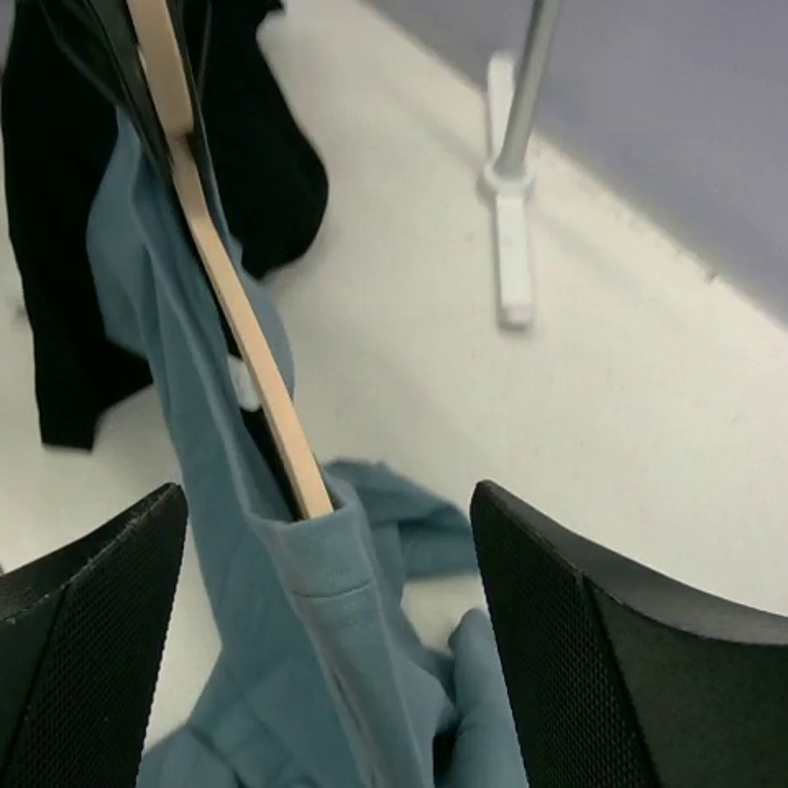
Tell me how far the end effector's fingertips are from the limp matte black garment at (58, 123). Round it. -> Roughly 38 centimeters
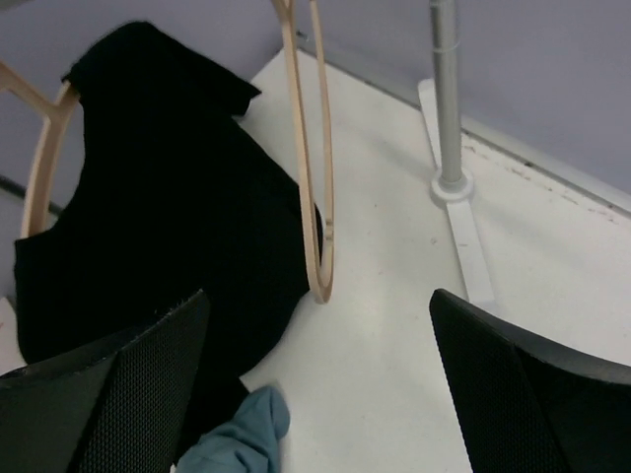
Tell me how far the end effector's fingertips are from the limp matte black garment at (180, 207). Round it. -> Roughly 34 centimeters
